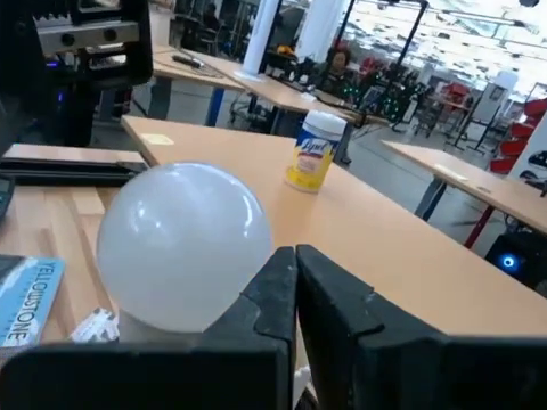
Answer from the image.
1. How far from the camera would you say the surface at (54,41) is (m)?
approximately 0.16 m
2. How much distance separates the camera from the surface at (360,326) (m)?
approximately 0.06 m
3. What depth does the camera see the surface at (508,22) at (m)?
approximately 4.58 m
